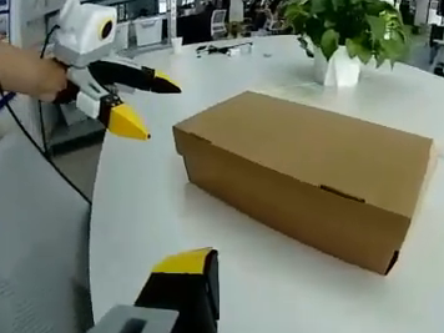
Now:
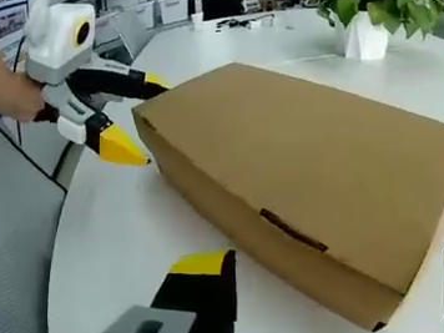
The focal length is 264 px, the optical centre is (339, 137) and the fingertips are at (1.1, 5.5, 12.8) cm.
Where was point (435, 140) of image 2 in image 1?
[406, 145]
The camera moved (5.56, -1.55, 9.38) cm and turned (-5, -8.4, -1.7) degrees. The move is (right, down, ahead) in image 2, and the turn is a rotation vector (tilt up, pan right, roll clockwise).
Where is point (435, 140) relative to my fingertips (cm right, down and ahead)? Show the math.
Same point in image 1: (406, 145)
Lens distortion: small
Without the rotation = (406, 145) rotated by (5, 8.4, 1.7) degrees = (449, 124)
Disparity in y = 124 - 140 = -16 px
Pixels from centre = 124 - 137 = -13 px
Depth = (focal length × move down - pixels from centre × move ahead) / disparity = (264 × (-1.55) - (-13) × 9.38) / (-16) = (-409.2 - (-121.94)) / (-16) = -287.26 / (-16) = 18.0 cm
Right of the camera ≈ 6.9 cm
Down from the camera ≈ 0.2 cm
From the fingertips = (right, down, depth) - fingertips = (6.9, 0.2, 18.0) - (1.1, 5.5, 12.8) = (5.8, -5.3, 5.2) cm
Would closing now pinch that exact spot? no
